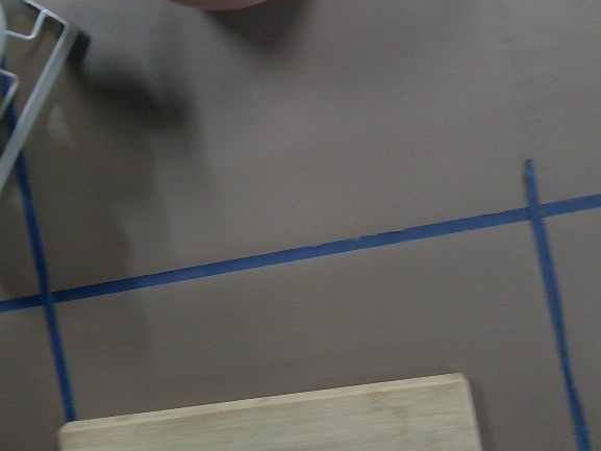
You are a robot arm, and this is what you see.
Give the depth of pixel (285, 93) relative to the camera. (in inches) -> about 15 inches
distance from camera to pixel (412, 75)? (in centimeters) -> about 37 centimeters
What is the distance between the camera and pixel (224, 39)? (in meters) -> about 0.39 meters
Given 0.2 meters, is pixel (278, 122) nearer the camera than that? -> no
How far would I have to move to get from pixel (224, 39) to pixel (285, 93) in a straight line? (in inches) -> about 3 inches
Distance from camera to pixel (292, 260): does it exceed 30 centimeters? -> yes
